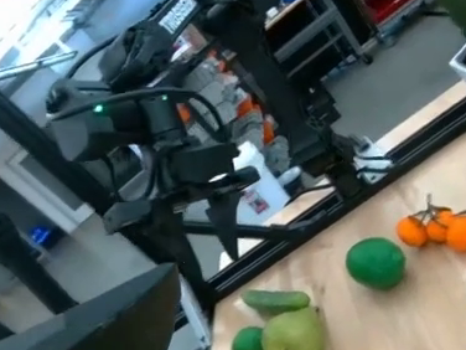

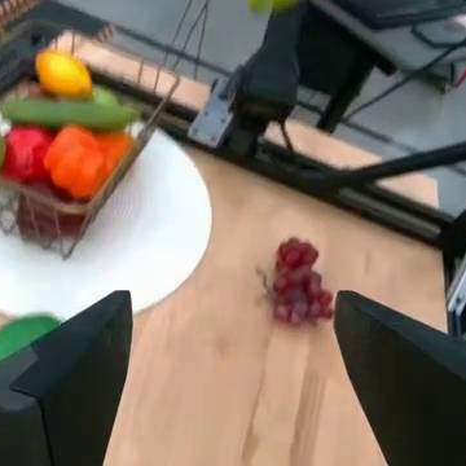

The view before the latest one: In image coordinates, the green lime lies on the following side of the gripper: right.
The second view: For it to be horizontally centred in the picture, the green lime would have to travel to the right.
